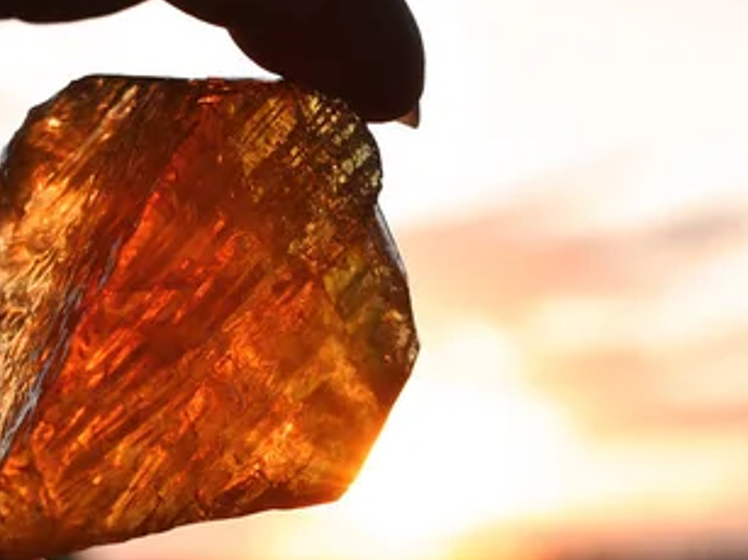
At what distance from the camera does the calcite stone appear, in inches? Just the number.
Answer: 8.8
